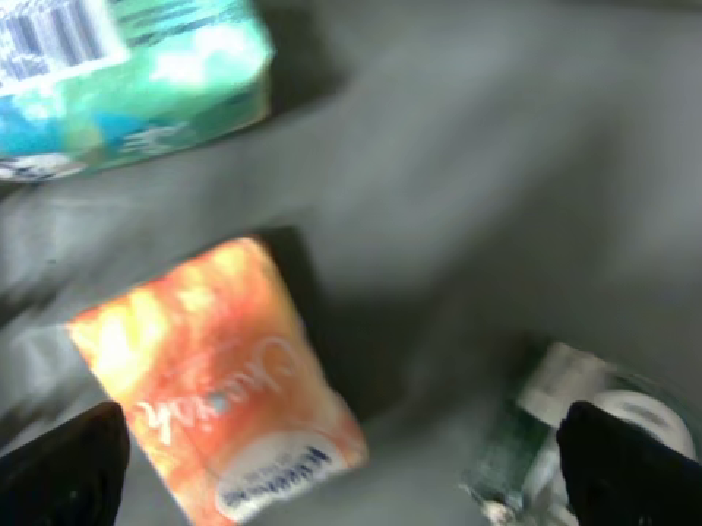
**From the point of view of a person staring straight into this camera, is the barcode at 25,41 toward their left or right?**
Right

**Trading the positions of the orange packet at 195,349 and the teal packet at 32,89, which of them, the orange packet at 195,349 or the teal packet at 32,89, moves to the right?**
The teal packet

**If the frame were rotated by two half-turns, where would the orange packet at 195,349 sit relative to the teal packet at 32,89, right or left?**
Right

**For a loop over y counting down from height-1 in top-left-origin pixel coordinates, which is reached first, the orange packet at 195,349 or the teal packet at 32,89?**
The orange packet

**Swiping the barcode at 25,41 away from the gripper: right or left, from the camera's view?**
Left

